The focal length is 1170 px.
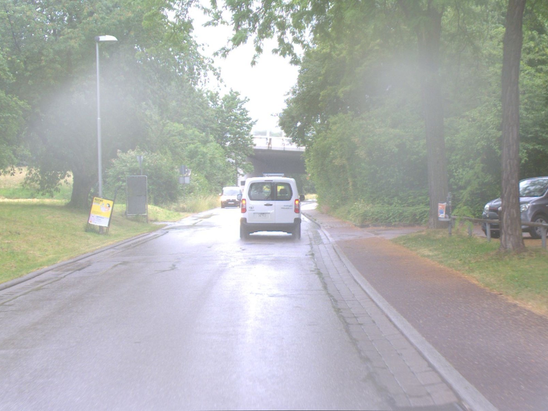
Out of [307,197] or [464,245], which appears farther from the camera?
[307,197]

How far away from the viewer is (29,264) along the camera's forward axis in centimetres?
2265

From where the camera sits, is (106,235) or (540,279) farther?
(106,235)

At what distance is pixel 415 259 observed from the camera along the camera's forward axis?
22040mm

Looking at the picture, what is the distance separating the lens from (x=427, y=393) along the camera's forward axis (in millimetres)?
8494

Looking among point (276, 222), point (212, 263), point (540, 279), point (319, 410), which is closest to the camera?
point (319, 410)

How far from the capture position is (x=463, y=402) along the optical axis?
820 cm

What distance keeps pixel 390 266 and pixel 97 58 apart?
2338 centimetres

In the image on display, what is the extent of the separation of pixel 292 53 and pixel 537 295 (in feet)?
71.1

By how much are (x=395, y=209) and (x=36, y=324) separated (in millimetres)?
29277

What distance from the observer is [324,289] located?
650 inches

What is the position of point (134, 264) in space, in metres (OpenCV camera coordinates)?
(-2.63, 1.10, 22.11)

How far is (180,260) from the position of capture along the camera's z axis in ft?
74.4

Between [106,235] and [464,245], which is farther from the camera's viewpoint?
[106,235]

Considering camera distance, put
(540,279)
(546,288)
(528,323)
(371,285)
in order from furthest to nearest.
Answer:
(371,285) → (540,279) → (546,288) → (528,323)

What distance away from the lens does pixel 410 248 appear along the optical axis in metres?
25.0

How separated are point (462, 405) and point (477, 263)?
1129cm

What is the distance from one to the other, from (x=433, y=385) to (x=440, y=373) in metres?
0.48

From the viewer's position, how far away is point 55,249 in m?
26.2

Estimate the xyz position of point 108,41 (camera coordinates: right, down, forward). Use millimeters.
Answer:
(-5238, -5164, 37171)

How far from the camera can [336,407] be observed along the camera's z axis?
7.99 m

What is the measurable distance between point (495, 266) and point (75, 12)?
91.6 feet

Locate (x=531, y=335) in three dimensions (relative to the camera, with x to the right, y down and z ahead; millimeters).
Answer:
(2432, 1220, 11057)
